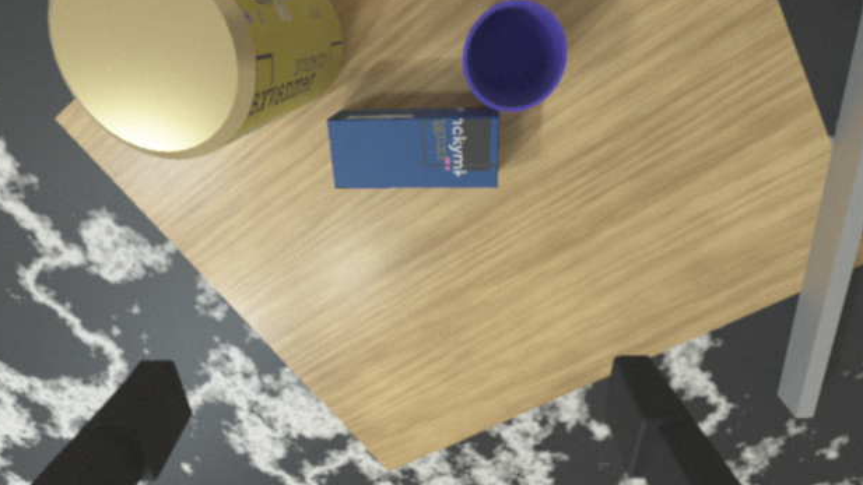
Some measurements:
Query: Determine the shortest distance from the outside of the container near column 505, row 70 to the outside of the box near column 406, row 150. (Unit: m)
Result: 0.005
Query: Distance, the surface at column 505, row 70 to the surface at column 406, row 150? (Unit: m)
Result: 0.066
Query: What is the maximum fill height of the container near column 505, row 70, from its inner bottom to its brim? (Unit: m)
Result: 0.042
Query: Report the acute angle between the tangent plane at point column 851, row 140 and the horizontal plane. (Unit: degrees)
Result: 90
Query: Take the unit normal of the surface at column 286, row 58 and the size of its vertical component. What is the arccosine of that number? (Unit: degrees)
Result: 90
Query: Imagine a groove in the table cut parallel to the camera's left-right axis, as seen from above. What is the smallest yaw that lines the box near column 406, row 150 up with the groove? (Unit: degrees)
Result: 2
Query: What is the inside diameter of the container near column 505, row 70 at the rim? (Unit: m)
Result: 0.041
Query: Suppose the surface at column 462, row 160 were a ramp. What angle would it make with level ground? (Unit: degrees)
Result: 0
